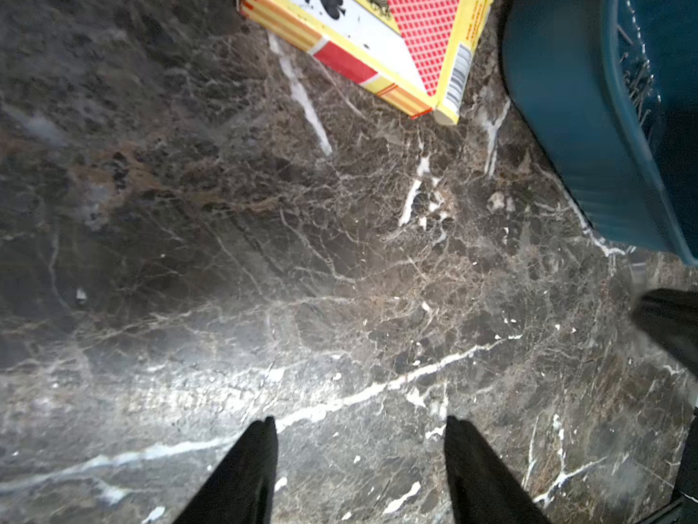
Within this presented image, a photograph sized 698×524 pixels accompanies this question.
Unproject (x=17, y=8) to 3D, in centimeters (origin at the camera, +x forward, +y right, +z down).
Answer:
(9.7, -9.8, -7.0)

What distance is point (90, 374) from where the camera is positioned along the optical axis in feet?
0.399

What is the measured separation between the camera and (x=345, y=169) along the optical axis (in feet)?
0.506

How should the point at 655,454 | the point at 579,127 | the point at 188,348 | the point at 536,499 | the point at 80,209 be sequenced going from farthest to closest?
the point at 655,454 → the point at 536,499 → the point at 579,127 → the point at 188,348 → the point at 80,209

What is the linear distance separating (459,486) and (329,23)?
0.149 meters

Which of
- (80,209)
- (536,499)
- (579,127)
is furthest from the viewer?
(536,499)

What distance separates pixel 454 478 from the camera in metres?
0.090

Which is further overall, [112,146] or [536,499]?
[536,499]

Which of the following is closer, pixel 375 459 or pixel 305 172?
pixel 305 172

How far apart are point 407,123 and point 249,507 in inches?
6.30

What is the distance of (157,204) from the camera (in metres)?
0.122

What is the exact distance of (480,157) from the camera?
0.194 m

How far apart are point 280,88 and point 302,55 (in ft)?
0.056

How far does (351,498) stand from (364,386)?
66 mm

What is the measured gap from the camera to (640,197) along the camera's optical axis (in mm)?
189

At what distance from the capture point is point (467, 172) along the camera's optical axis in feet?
0.630

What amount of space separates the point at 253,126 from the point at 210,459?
0.449 feet

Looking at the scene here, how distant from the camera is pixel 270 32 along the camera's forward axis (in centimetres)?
12.9

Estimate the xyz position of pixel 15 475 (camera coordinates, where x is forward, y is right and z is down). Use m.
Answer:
(0.117, -0.114, 0.068)

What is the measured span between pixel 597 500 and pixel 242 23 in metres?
0.551

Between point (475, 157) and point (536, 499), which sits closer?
point (475, 157)

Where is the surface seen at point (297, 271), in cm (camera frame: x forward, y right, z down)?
(15.2, -2.4, 0.4)

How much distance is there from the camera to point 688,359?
0.130m
